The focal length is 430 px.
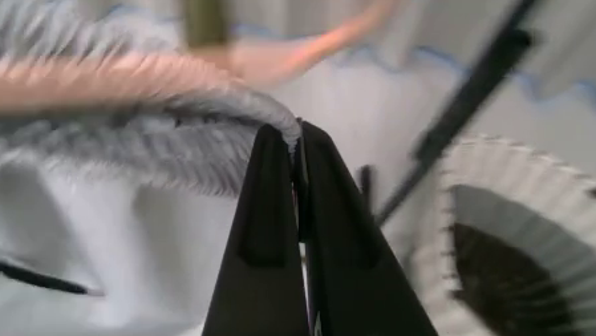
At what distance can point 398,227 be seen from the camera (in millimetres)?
1115

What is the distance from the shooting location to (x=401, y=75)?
1335 mm

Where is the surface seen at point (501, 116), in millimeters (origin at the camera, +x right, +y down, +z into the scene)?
(603, -157, 1339)

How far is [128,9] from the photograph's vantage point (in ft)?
4.513

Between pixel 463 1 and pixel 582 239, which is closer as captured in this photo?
pixel 582 239

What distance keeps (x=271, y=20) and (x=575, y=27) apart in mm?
809

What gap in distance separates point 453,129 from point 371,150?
0.616 metres

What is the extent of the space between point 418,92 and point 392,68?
10.6 cm

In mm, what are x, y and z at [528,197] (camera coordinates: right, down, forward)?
(413, 51, 817)

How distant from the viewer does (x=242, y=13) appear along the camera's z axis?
128.5 centimetres

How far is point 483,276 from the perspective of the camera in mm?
986

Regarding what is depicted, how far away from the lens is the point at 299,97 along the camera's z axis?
1.279 meters

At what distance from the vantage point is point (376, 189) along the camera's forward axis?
3.779ft

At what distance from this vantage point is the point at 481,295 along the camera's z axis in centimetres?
98.4

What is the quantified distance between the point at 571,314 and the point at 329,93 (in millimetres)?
775

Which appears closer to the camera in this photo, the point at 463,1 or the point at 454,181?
the point at 454,181

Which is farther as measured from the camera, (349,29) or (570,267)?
(349,29)

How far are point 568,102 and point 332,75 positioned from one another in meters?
0.729

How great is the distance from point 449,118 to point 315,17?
0.783 metres

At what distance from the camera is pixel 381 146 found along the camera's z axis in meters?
1.217

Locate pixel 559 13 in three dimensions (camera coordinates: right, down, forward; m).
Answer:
(0.673, -0.400, 1.155)
